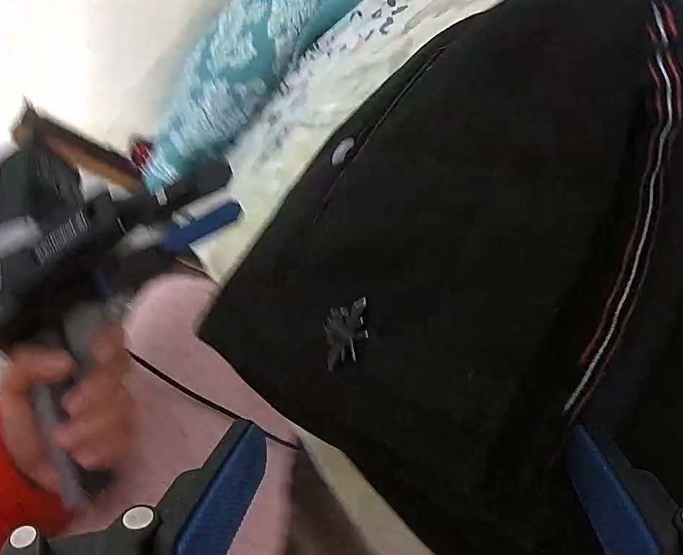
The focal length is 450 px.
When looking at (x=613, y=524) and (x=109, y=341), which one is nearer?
(x=613, y=524)

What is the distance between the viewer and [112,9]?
75.4 cm

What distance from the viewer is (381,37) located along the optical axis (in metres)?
0.45

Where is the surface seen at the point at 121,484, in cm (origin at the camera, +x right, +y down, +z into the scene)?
(-15.1, 13.2, 24.8)

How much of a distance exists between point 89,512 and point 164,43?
0.93m

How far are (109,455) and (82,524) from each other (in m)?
0.05

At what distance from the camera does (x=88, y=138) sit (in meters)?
0.92

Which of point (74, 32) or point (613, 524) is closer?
point (613, 524)

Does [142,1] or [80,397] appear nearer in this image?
[80,397]

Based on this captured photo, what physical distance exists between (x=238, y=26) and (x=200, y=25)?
23.5 cm

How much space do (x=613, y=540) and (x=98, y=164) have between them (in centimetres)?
115.9

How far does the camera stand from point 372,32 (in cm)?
48.6

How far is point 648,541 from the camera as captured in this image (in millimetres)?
54

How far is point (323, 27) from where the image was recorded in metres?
0.60

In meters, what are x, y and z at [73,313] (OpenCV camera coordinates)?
(-0.151, 0.017, 0.217)

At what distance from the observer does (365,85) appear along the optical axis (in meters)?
0.41

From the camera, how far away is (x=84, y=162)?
94.4 centimetres
